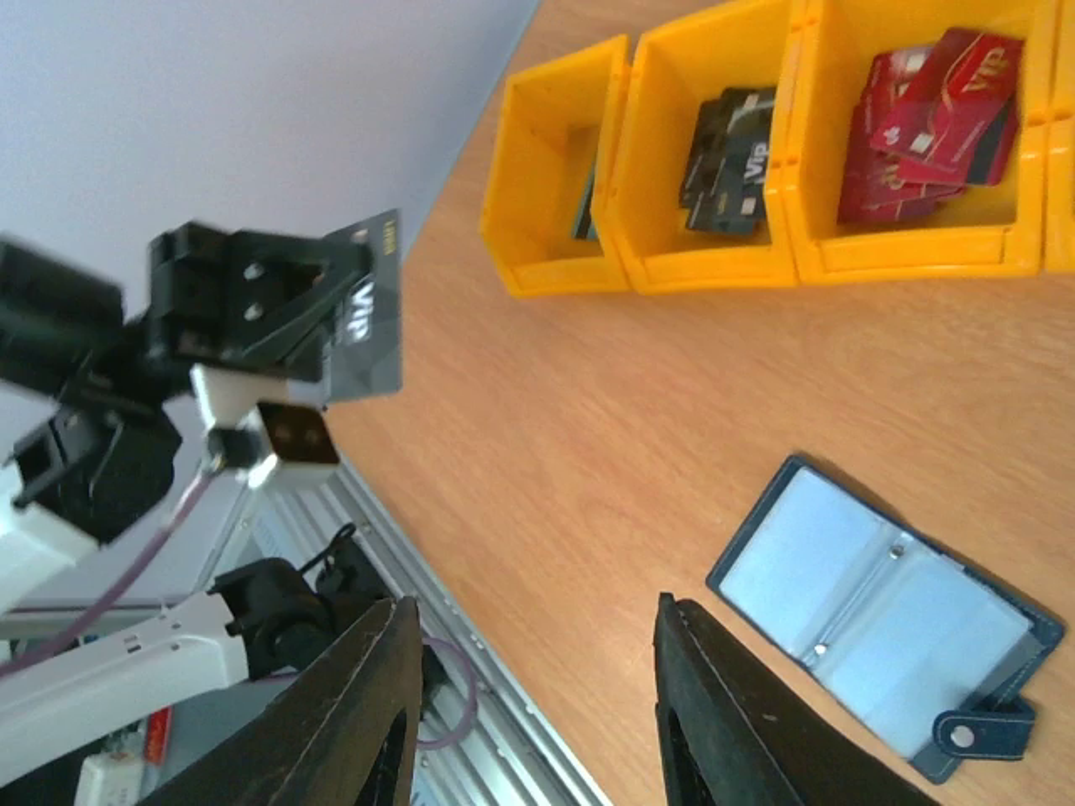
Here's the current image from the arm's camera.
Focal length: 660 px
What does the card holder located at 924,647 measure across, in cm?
Close to 10 cm.
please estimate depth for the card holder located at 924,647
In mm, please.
It's roughly 347 mm from the lens.
